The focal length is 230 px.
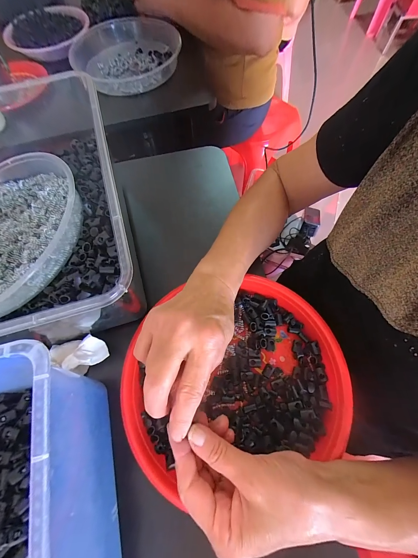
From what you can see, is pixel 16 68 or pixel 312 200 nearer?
pixel 312 200

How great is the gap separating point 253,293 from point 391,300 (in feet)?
0.470

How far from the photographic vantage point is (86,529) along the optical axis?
0.584 feet

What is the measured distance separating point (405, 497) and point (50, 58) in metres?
0.870

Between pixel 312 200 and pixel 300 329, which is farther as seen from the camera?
pixel 312 200

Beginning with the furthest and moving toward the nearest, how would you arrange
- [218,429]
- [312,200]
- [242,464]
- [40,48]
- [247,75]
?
[247,75], [40,48], [312,200], [218,429], [242,464]

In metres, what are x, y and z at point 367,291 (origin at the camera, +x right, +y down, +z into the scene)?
(0.168, 0.014, 0.247)

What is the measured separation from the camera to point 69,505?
0.523 ft

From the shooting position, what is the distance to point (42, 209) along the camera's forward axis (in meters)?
0.280

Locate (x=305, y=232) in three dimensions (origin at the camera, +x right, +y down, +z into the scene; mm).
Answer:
(321, -156, 774)

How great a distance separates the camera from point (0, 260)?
27.7cm

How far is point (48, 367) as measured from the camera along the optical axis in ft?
0.514

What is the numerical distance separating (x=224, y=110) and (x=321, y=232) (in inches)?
19.07

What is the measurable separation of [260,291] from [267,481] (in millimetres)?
188

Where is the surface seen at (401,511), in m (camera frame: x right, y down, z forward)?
(0.149, 0.180, 0.180)

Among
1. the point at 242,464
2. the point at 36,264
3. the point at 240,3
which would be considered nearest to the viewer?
the point at 242,464

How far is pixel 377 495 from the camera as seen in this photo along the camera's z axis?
7.32 inches

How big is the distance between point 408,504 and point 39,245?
41.6cm

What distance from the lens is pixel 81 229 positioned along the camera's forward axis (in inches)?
10.45

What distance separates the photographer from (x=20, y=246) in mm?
276

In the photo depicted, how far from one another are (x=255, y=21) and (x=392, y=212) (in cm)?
53.7

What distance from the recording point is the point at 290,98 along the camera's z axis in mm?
1819

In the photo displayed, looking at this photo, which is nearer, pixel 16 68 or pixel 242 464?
pixel 242 464
